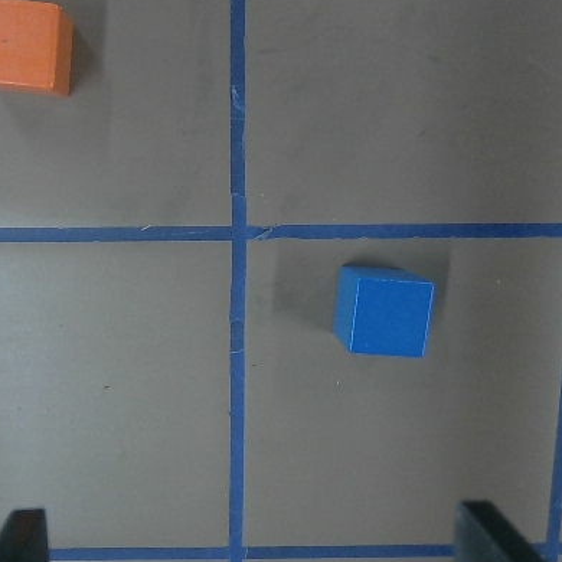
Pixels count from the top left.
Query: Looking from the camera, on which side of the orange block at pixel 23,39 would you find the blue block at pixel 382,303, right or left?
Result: Right.
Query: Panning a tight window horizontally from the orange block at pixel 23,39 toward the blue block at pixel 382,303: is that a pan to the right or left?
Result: Right.
